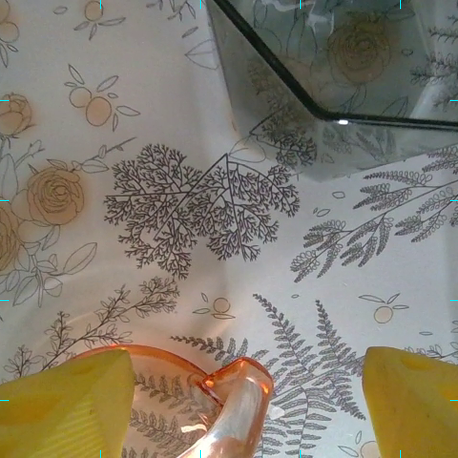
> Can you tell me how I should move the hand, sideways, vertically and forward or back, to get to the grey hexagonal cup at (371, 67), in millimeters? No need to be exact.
54 mm to the right / 65 mm up / 103 mm forward.
